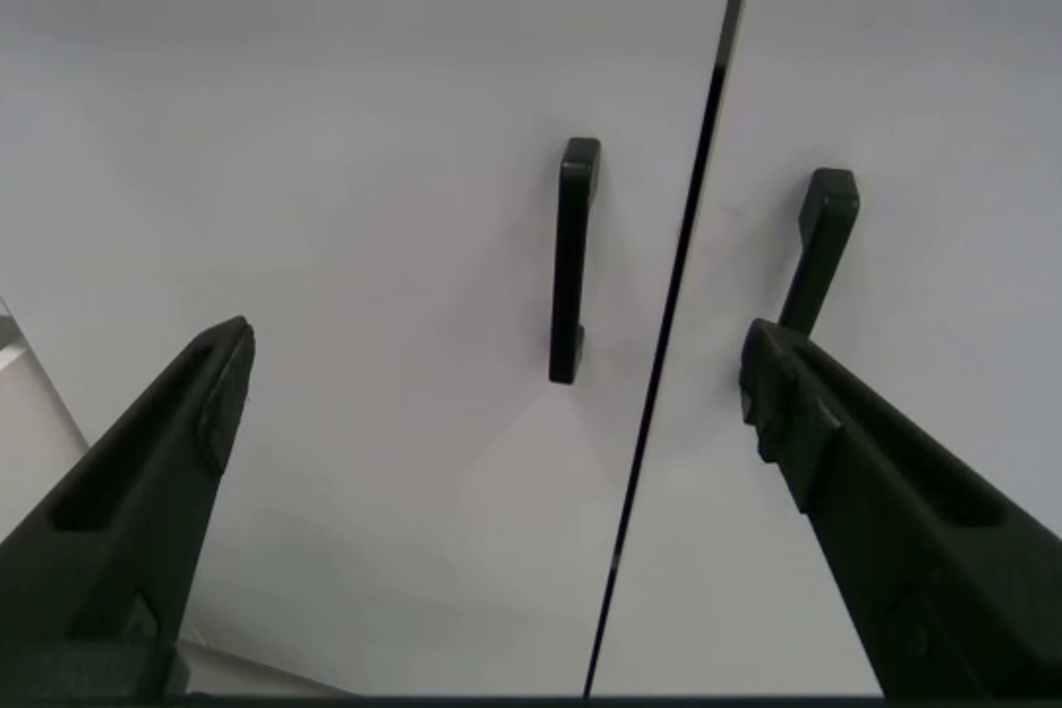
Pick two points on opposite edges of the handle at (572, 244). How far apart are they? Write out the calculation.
Real size ~ 9.8 cm
Edge pixels: (559, 381), (582, 139)
Size in the image = sqrt((582 - 559)**2 + (381 - 139)**2) = 243 px
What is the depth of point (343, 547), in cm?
45.6
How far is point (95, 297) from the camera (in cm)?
36.5
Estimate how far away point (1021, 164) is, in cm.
19.9
